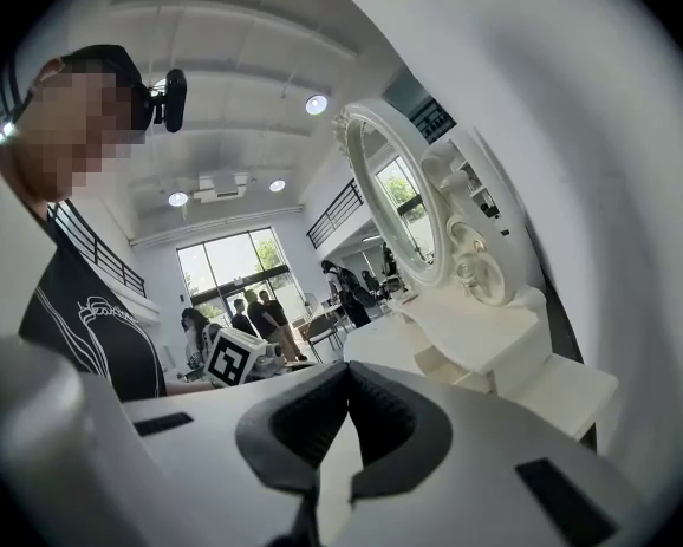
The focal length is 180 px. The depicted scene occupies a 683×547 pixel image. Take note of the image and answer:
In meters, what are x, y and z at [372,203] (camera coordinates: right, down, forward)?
(0.143, -0.323, 0.787)

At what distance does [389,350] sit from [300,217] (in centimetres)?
695.1

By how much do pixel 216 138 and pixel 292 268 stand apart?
4.440 meters

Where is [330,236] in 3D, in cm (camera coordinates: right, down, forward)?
(-39.0, -126.3, 608.2)

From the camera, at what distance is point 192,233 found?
4.566m

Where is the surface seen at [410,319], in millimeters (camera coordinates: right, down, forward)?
(287, 192, 700)

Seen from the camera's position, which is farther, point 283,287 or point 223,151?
point 283,287

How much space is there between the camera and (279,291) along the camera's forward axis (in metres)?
5.847

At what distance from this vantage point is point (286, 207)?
6.172m

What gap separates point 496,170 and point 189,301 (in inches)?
263.61

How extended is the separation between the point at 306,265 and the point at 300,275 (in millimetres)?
470

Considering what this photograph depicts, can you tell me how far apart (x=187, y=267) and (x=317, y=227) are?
4.477 metres

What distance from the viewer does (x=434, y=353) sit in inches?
12.68

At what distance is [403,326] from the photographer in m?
0.708

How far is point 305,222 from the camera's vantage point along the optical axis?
22.613 ft

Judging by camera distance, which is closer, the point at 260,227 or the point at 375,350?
the point at 375,350

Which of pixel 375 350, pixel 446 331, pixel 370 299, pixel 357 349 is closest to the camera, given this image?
pixel 446 331

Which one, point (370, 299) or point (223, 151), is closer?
point (370, 299)

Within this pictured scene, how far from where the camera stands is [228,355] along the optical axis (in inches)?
7.55

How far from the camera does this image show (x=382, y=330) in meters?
0.810

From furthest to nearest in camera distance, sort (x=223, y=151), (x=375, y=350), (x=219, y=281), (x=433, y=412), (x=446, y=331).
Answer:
(x=219, y=281)
(x=223, y=151)
(x=375, y=350)
(x=446, y=331)
(x=433, y=412)

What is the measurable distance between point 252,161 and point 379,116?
5.690 meters

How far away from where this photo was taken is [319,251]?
668.2cm
